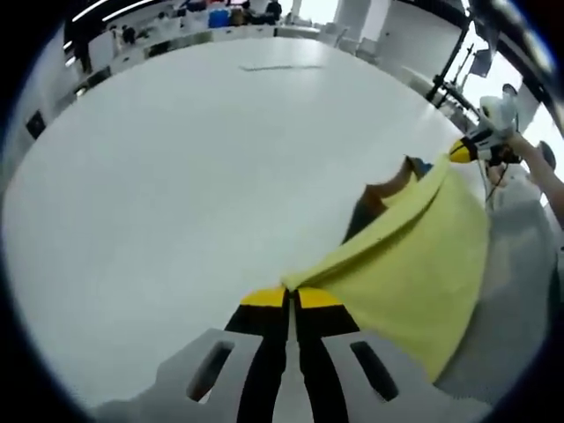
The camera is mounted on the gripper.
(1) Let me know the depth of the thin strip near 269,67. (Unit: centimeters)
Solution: I'd say 35.9 centimeters.
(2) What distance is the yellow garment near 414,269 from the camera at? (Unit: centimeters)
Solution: It's roughly 12.8 centimeters from the lens.
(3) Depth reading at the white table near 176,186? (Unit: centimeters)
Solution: Maybe 15.3 centimeters.
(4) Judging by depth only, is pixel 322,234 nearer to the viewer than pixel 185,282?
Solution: No
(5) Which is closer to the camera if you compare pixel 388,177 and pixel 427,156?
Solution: It's pixel 388,177.
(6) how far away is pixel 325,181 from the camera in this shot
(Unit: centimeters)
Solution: 18.3 centimeters, roughly.
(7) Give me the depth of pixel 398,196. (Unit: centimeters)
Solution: Around 18.6 centimeters.
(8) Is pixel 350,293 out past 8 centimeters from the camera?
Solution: Yes
